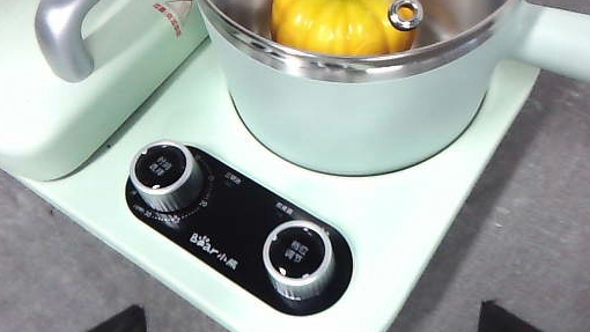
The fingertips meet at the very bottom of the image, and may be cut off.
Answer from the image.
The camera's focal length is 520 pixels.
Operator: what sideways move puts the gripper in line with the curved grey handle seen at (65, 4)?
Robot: left 12.1 cm
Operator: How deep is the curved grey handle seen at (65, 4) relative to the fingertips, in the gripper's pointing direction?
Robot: approximately 17.1 cm
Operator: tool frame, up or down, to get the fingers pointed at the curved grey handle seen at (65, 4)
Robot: up
